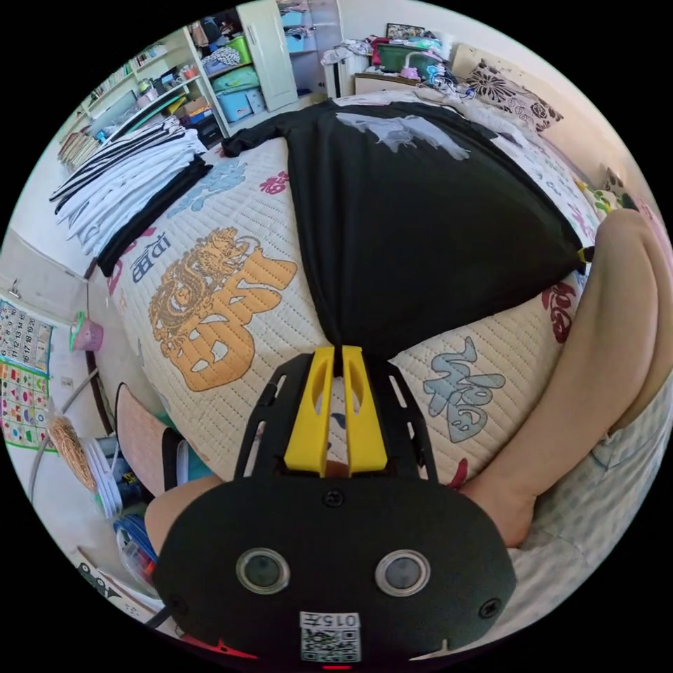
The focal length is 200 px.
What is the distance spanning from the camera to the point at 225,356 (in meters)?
0.16

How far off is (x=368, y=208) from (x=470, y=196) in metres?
0.15

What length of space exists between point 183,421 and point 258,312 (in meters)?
0.14

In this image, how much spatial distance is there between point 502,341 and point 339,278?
0.532 ft

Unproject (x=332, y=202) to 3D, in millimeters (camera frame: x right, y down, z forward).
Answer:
(-9, -148, 178)

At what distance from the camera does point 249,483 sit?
0.155ft

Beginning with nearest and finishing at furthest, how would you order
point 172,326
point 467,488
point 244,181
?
point 467,488 → point 172,326 → point 244,181

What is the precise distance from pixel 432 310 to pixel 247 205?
0.24m

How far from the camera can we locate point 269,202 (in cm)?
19.2

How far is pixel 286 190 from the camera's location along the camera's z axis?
0.637ft

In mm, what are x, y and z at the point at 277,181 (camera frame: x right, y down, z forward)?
(-84, -212, 199)

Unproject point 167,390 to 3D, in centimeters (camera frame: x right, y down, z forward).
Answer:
(-18.2, 4.9, 15.5)

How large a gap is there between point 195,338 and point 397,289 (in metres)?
0.20

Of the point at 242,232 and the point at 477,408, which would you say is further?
the point at 242,232

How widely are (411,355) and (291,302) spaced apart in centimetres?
11.0

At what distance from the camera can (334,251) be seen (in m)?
0.17

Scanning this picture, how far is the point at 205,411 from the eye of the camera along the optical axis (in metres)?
0.15

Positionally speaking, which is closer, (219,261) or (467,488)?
(467,488)

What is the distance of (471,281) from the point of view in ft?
0.52

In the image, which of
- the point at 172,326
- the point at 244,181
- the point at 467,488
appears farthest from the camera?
the point at 244,181

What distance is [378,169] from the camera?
0.618 feet

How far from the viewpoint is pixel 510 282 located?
15.7 centimetres
